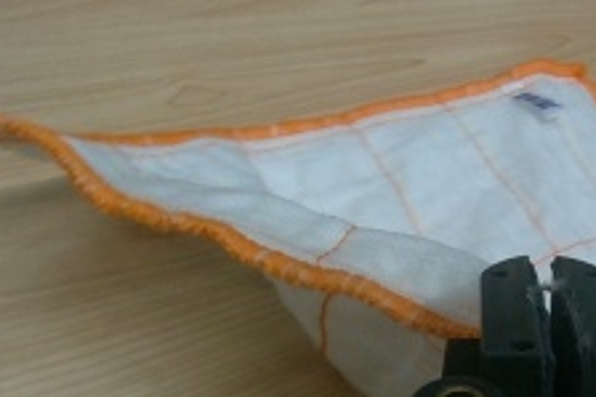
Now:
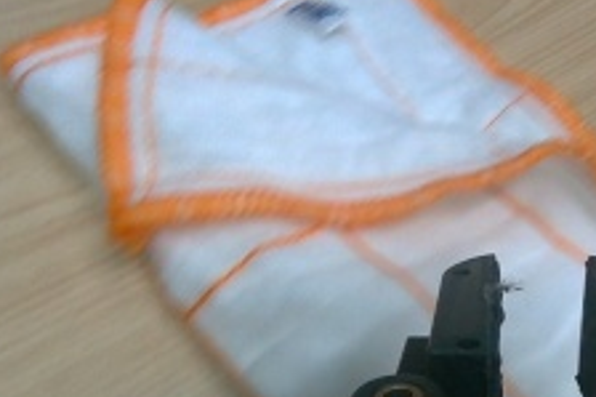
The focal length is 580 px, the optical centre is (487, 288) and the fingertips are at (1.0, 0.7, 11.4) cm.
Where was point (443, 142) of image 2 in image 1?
out of view
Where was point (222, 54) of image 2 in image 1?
[473, 120]
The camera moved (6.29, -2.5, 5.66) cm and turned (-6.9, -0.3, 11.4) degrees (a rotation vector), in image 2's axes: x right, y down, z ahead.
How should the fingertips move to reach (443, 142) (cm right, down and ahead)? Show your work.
Same point in image 1: out of view, so can't triangulate
Depth ≈ 17.6 cm
Right of the camera = (x - centre x) · depth / focal length = (443 - 487) · 17.6 / 580 = -1.3 cm
Down from the camera = (y - centre y) · depth / focal length = (142 - 288) · 17.6 / 580 = -4.4 cm
Offset = (right, down, depth) - fingertips = (-1.3, -4.4, 17.6) - (1.0, 0.7, 11.4) = (-2.3, -5.1, 6.2) cm
Between the fingers? no
